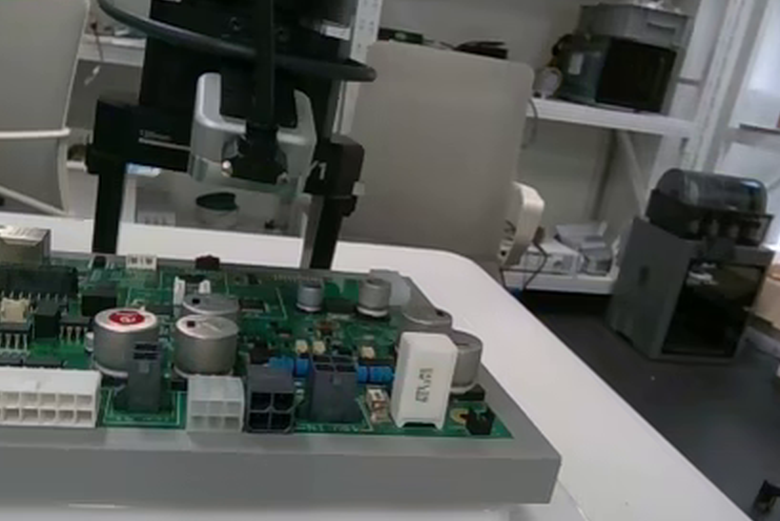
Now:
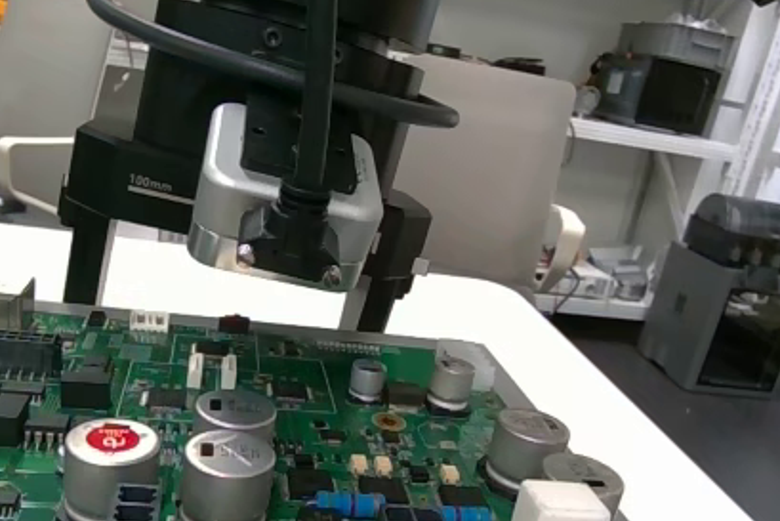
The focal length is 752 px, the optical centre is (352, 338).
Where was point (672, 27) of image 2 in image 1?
[628, 8]
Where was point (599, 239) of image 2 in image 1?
[566, 217]
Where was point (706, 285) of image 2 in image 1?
[667, 257]
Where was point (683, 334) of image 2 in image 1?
[647, 306]
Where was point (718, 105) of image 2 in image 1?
[674, 83]
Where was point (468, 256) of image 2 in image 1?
[435, 235]
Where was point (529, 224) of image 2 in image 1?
[492, 202]
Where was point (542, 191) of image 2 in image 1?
[503, 170]
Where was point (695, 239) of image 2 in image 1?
[656, 213]
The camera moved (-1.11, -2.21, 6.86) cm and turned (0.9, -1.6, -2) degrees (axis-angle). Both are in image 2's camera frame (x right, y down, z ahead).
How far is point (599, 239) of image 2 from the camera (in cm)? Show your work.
Match in image 1: (566, 217)
Lens distortion: small
With the camera's turn undone = (566, 217) rotated by (-0.9, 1.6, 2) degrees = (592, 236)
Disparity in x = 592 - 599 = -7 px, too small to triangulate
Depth by eye ≈ 304.6 cm
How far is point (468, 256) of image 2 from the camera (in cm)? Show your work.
Match in image 1: (435, 235)
Lens distortion: small
With the camera's turn undone = (435, 235) rotated by (-0.9, 1.6, 2) degrees = (459, 250)
Disparity in x = 459 - 468 = -9 px, too small to triangulate
Depth by eye ≈ 182.0 cm
